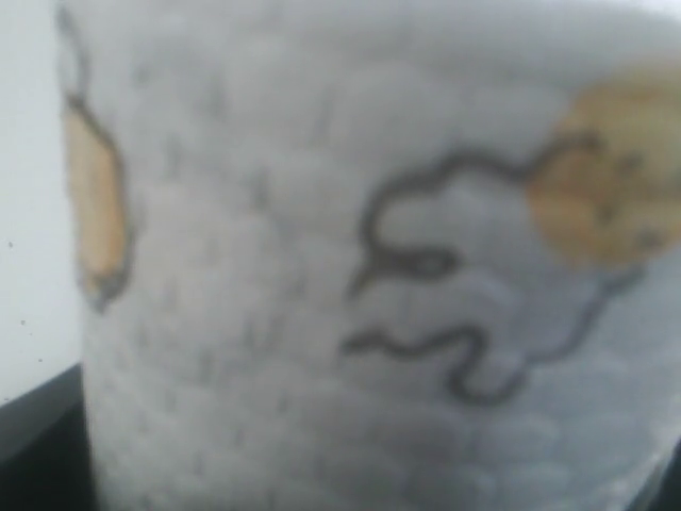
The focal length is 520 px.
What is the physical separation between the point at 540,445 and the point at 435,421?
0.01m

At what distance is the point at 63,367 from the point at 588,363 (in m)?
0.35

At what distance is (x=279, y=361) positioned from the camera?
0.06 m

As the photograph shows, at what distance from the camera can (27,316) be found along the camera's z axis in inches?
12.60

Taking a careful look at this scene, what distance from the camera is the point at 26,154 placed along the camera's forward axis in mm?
328

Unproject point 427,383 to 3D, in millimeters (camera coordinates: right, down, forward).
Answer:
(9, 16, 55)

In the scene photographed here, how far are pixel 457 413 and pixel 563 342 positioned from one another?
1.3 cm

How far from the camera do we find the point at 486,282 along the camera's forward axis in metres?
0.05

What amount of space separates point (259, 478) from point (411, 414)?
0.055 feet

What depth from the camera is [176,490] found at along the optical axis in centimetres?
5.3

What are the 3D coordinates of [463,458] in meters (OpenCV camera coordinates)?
(0.014, 0.025, 0.058)

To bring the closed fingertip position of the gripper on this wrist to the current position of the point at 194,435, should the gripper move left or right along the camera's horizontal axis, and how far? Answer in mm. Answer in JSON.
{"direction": "left", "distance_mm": 18}

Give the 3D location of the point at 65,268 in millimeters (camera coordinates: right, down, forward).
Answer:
(-173, 23, 335)

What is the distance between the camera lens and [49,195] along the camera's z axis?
33.3 centimetres

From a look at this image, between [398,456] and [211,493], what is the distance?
2.0cm

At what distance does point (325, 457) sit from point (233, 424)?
0.01 metres

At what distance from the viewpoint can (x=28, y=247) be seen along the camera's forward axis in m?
0.33

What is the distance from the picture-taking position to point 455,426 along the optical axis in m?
0.06

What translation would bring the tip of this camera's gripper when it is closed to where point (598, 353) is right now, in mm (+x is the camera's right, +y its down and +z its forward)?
(26, -19, -64)

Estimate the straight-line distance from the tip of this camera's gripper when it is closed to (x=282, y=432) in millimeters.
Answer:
64

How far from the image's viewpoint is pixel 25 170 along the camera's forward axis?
0.33m
